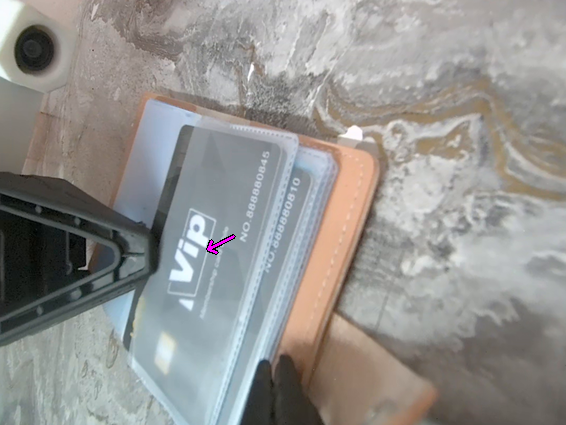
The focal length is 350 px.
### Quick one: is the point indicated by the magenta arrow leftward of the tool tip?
Yes

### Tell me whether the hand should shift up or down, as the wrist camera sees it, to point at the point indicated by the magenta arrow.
up

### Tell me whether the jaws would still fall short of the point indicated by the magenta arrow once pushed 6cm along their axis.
No

